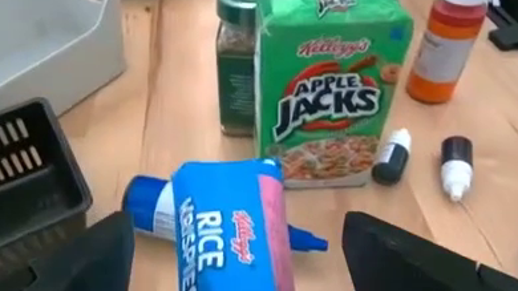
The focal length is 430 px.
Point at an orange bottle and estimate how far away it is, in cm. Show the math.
Location: (457, 13)
Opposite edges: (432, 9), (480, 29)
Span in pixels = √((480 - 432)² + (29 - 9)²) = 52 px
Real span ≈ 3.5 cm
Distance from the camera = focal length × real span / span in pixels = 430 × 3.5 / 52 = 28.9 cm
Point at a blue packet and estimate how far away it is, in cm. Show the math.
Location: (233, 247)
Opposite edges: (179, 280), (292, 274)
Span in pixels = √((292 - 179)² + (280 - 274)²) = 113 px
Real span ≈ 2.9 cm
Distance from the camera = focal length × real span / span in pixels = 430 × 2.9 / 113 = 11.0 cm
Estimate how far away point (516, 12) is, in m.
0.55
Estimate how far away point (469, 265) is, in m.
0.07
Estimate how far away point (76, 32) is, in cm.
44.1
